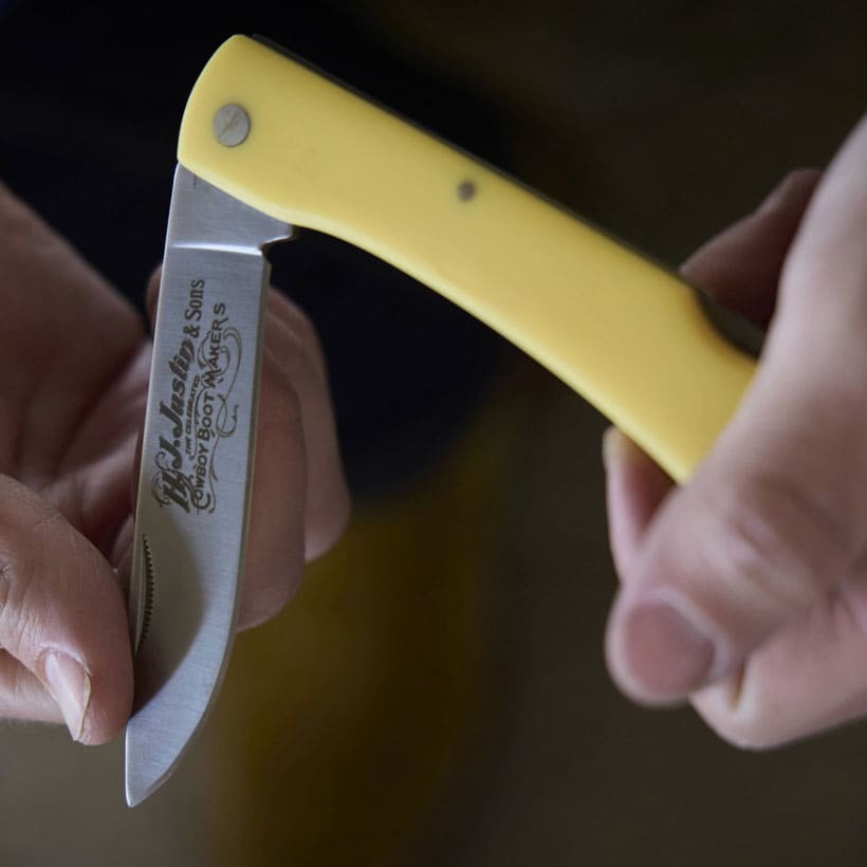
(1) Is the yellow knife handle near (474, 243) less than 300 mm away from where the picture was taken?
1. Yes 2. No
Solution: 1
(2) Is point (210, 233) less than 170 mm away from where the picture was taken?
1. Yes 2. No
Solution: 2
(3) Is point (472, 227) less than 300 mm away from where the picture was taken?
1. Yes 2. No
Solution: 1
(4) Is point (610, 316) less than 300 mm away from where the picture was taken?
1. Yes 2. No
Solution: 1
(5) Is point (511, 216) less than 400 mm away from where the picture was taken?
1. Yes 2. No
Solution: 1
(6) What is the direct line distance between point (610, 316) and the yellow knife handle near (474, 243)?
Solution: 2.3 cm
